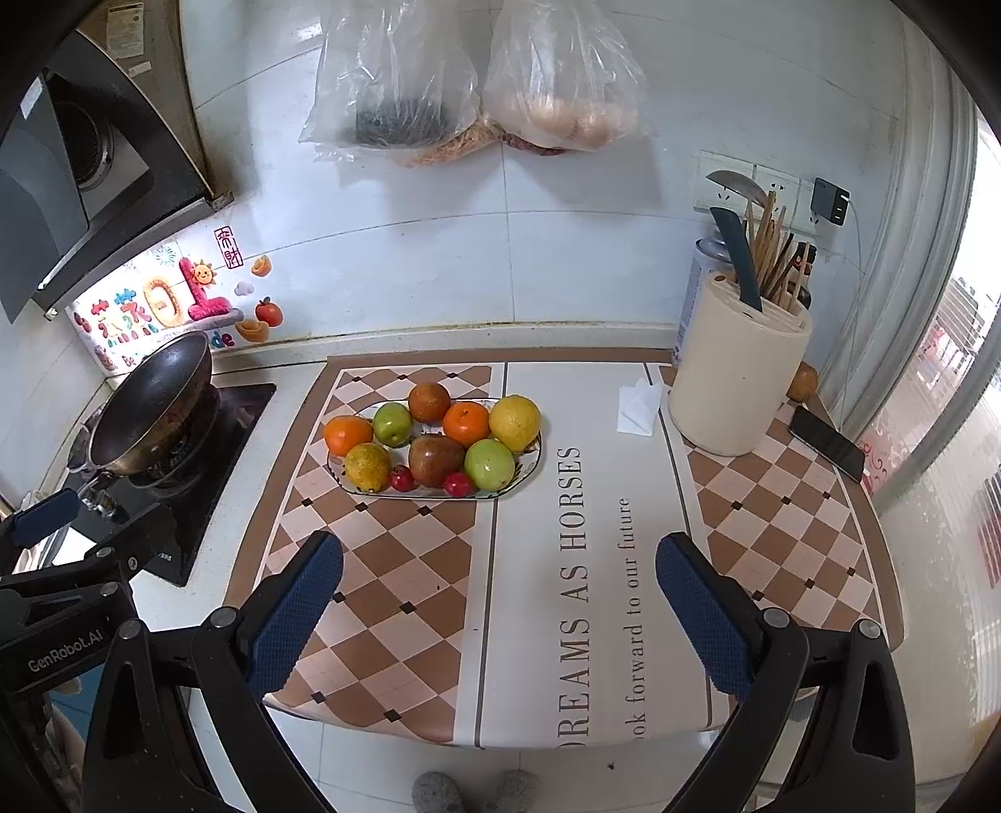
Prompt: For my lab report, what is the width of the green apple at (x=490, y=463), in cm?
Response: Roughly 5.2 centimetres.

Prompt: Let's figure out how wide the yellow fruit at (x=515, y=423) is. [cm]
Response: Looks like 6.2 centimetres.

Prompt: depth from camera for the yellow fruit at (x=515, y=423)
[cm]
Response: 43.6 centimetres or so.

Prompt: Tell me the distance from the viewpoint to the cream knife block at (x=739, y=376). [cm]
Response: About 37.0 centimetres from the camera.

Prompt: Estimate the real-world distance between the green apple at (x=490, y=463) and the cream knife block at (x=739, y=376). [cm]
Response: Somewhere around 29.8 centimetres.

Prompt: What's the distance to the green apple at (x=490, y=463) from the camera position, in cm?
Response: 41.6 centimetres from the camera.

